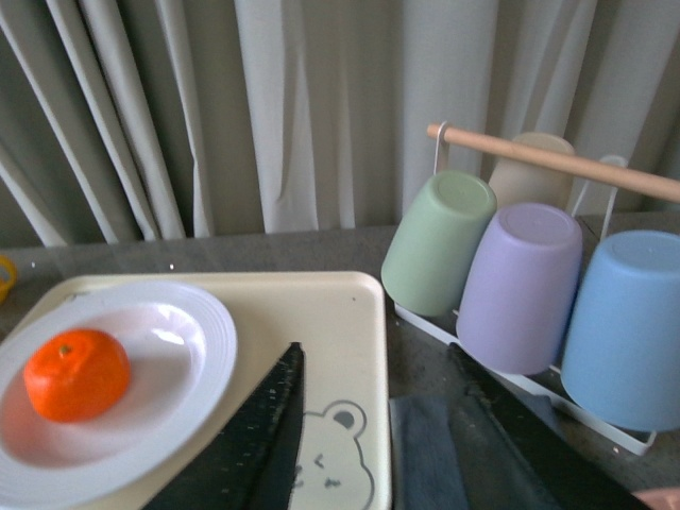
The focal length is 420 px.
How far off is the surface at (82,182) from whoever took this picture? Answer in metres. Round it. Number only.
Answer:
0.51
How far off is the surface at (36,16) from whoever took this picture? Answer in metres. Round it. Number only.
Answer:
0.40
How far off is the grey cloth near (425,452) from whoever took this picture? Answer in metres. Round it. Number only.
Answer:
0.30
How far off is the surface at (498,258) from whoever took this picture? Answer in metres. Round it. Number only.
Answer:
0.26
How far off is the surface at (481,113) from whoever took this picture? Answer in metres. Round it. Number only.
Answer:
0.44
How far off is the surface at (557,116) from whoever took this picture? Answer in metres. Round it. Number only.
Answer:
0.45
